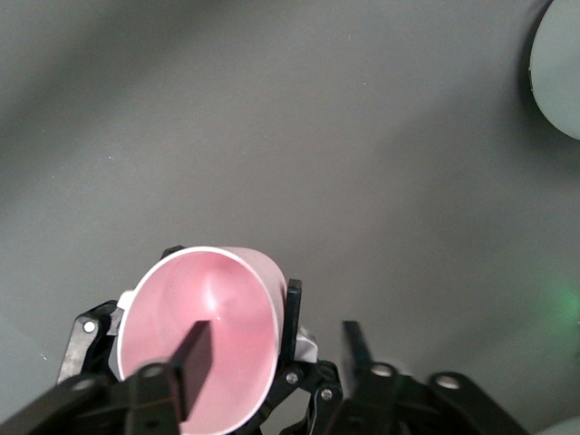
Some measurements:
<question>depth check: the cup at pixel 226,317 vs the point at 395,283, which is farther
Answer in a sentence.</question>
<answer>Between the point at 395,283 and the cup at pixel 226,317, the one that lies farther from the camera is the point at 395,283.</answer>
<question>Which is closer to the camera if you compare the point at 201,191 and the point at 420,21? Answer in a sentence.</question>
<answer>In this photo, of the point at 201,191 and the point at 420,21, the one closer to the camera is the point at 420,21.</answer>
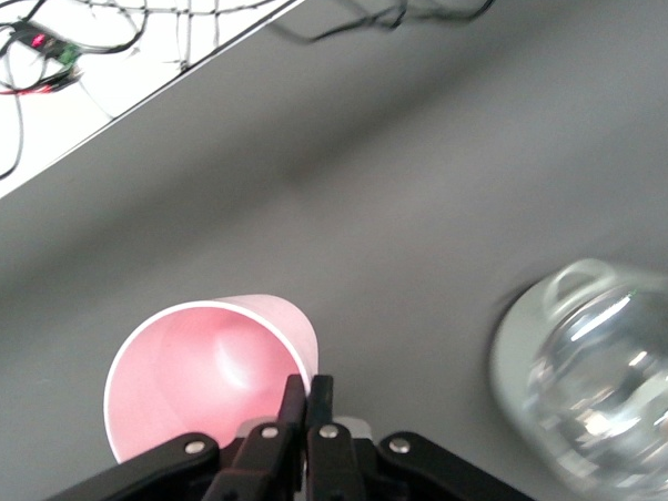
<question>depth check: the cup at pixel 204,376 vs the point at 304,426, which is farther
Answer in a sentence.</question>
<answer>Between the point at 304,426 and the cup at pixel 204,376, the one that lies farther from the camera is the cup at pixel 204,376.</answer>
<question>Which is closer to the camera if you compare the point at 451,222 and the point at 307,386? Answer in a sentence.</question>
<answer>In this photo, of the point at 451,222 and the point at 307,386, the one closer to the camera is the point at 307,386.</answer>
